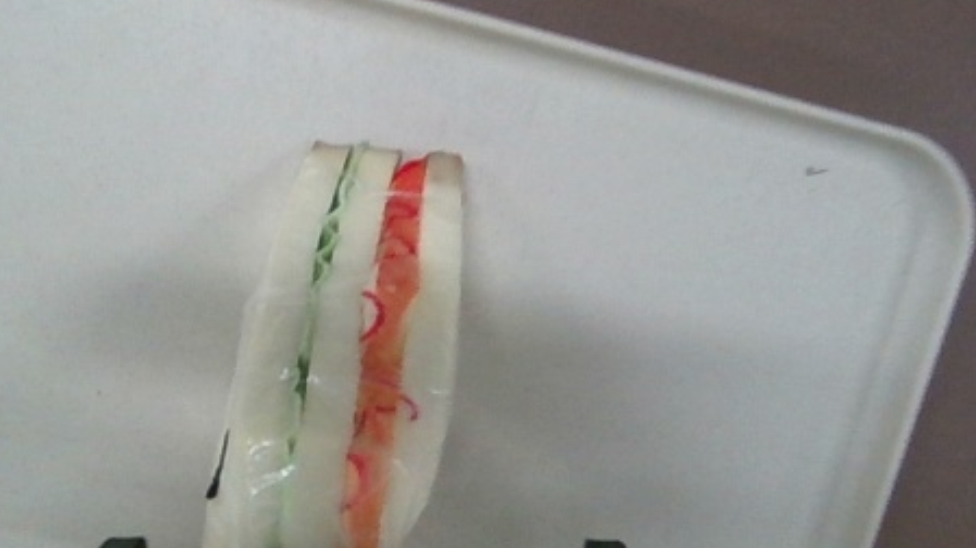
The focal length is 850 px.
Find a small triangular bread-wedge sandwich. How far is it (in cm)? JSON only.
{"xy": [331, 455], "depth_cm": 19.0}
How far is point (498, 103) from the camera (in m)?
0.26
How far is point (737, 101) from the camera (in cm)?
25.9
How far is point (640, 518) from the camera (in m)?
0.28
